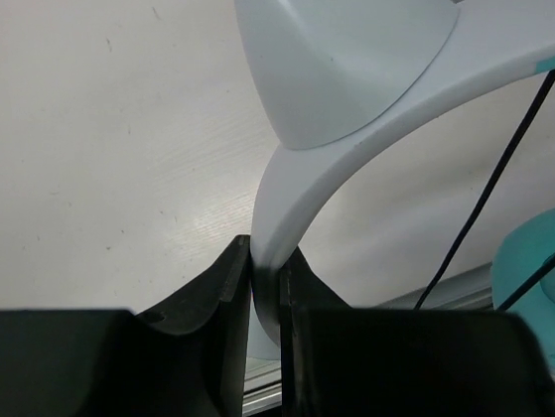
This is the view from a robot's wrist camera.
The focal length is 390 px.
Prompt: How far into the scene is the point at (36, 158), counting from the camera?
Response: 45.1 cm

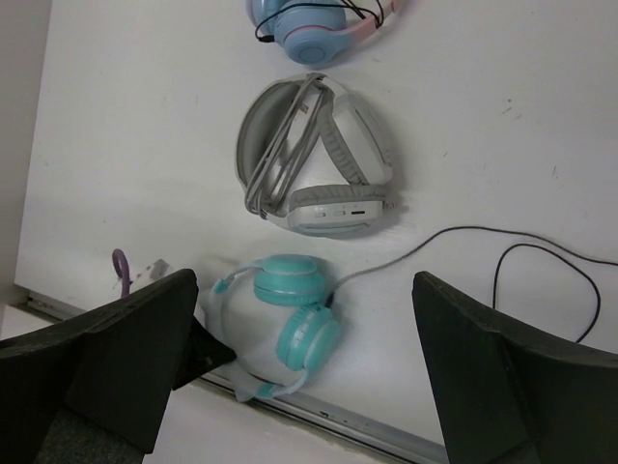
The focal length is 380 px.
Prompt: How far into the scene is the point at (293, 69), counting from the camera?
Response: 52.2 cm

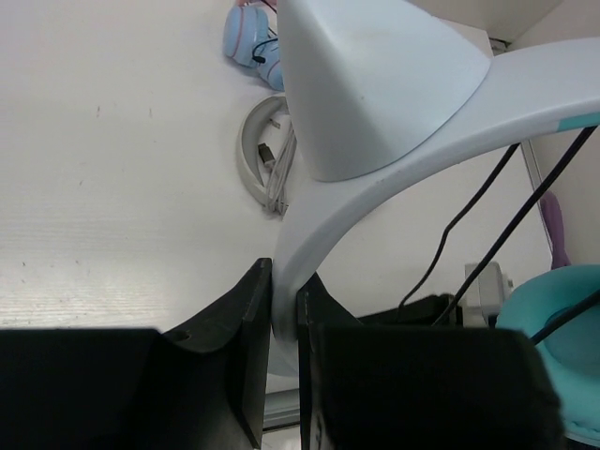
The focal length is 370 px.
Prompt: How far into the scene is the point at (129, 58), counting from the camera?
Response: 51.3 cm

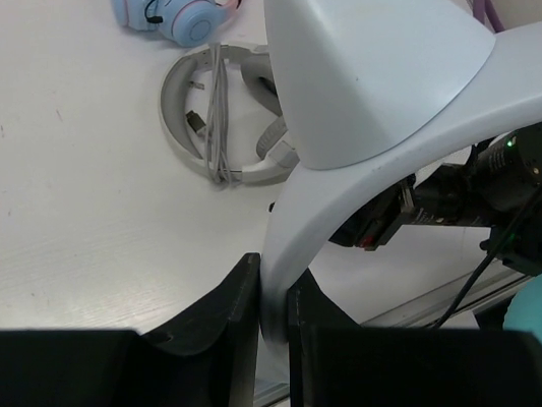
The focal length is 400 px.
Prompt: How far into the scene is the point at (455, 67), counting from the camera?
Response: 9.2 cm

